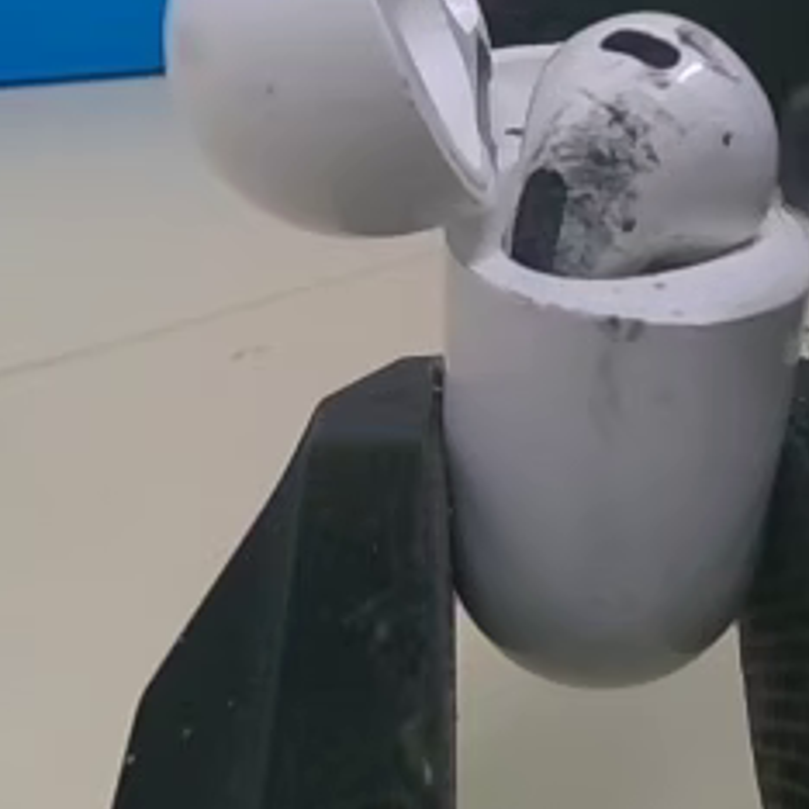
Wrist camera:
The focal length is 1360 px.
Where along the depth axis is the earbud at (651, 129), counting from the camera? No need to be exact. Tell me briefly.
It's 3 inches away.
